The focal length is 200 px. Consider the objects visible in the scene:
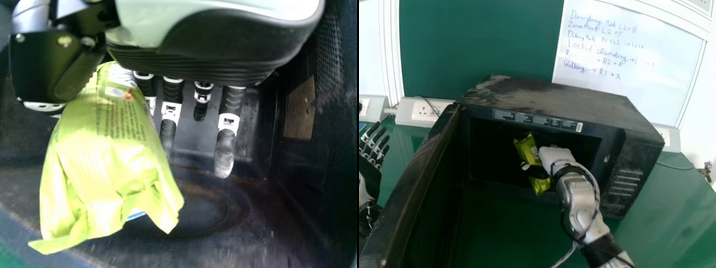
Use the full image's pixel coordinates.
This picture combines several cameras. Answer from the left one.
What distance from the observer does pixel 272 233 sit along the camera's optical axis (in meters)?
0.135

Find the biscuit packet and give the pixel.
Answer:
(106, 162)

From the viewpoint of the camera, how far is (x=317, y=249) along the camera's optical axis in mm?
91

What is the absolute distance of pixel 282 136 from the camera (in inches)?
10.29

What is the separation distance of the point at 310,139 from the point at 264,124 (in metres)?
0.188

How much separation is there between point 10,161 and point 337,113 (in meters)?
0.314

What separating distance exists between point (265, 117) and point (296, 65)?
0.142 m

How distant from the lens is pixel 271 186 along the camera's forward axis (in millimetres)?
268

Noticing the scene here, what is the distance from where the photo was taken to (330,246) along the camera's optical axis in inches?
3.17

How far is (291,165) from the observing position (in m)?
0.202

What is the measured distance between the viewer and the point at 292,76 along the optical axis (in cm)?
22.8

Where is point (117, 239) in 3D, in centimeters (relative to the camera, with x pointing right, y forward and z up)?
(-4.3, 11.1, -7.5)

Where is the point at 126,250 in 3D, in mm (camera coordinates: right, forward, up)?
(-35, 101, -75)

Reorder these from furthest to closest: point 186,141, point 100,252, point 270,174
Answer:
point 186,141 → point 270,174 → point 100,252

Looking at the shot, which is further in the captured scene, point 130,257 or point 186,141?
point 186,141

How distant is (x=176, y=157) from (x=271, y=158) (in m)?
0.173

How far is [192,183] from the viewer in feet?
0.972

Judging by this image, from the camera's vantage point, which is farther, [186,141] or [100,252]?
[186,141]
